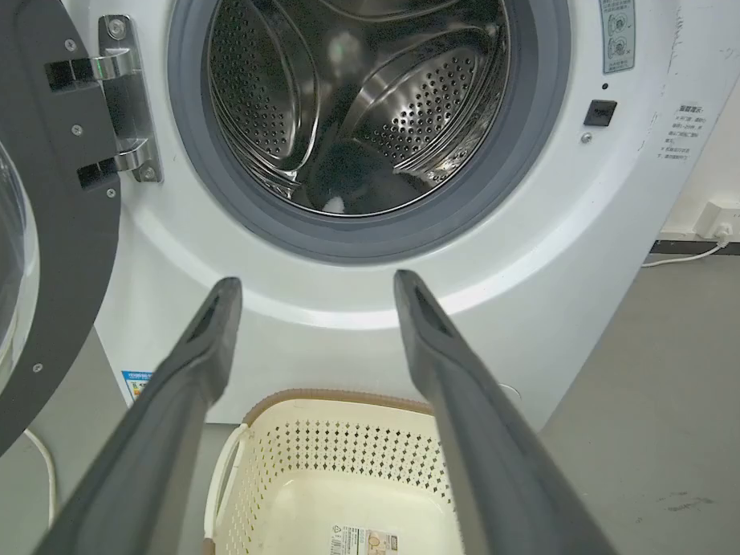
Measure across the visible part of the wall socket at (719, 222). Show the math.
Actual size ~ 9.9 cm
Opposite edges: (712, 238), (731, 201)
Size in pixels = sqrt((731 - 712)**2 + (238 - 201)**2) = 42 px
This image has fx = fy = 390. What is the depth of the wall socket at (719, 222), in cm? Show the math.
Depth = focal length * actual size / size in pixels = 390 * 9.9 / 42 = 91.9 cm
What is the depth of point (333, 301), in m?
0.463
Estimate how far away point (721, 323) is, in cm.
80.1
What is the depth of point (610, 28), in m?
0.301
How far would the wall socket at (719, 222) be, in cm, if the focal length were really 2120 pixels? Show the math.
Depth = focal length * actual size / size in pixels = 2120 * 9.9 / 42 = 499.7 cm
